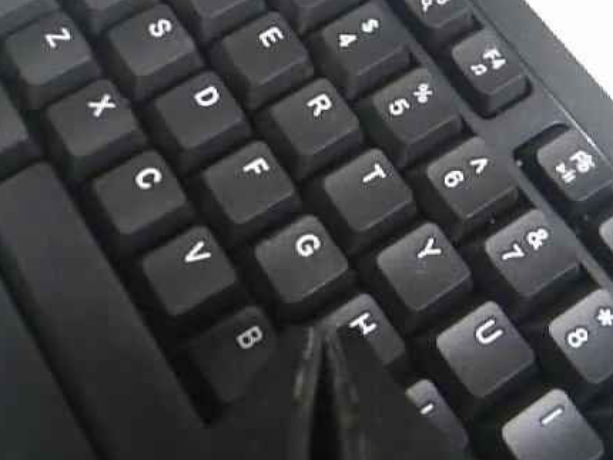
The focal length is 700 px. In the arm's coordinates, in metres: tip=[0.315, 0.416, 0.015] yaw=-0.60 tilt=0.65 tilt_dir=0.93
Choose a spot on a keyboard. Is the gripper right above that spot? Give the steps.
Keyboard: at (407, 174)
Where the gripper would land: (320, 414)
Gap right in the image ≈ 0.017 m
Gap up in the image ≈ 0.048 m
Image right, in the arm's axes = (cos(yaw), sin(yaw)) = (cos(-0.60), sin(-0.60)) = (0.825, -0.565)
Image up, in the arm's axes = (-sin(yaw), cos(yaw)) = (0.565, 0.825)
Move = gap right * image right + gap up * image up = 0.017 * (0.825, -0.565) + 0.048 * (0.565, 0.825) = (0.041, 0.030) m
Target = tip + move = (0.315, 0.416) + (0.041, 0.030) = (0.356, 0.446) m
Length of the move = sqrt(0.041^2 + 0.030^2) = 0.051 m
Lined up (within 0.02 m)? 0.051 >= 0.02, so no
